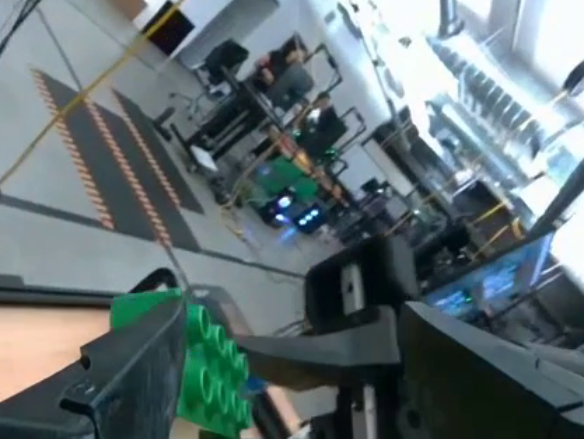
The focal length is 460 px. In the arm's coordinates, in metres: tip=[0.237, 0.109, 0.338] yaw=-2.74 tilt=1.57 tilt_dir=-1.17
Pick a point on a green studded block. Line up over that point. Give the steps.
Green studded block: at (212, 406)
Where the gripper would land: (202, 394)
Error right in the image ≈ 0.008 m
Error up in the image ≈ 0.006 m, after correcting for the viewing angle (in raw pixels, the point is below the landing spot)
Image right, in the arm's axes = (cos(yaw), sin(yaw)) = (cos(-2.74), sin(-2.74)) = (-0.920, -0.391)
Image up, in the arm's axes = (-sin(yaw), cos(yaw)) = (0.391, -0.920)
Move = error right × image right + error up × image up = 0.008 × (-0.920, -0.391) + 0.006 × (0.391, -0.920) = (-0.005, -0.009) m
Goal = tip + move = (0.237, 0.109) + (-0.005, -0.009) = (0.232, 0.100) m
Length of the move = √((-0.005)² + (-0.009)²) = 0.010 m
Lined up before moving (within 0.02 m)? 0.010 < 0.02, so yes
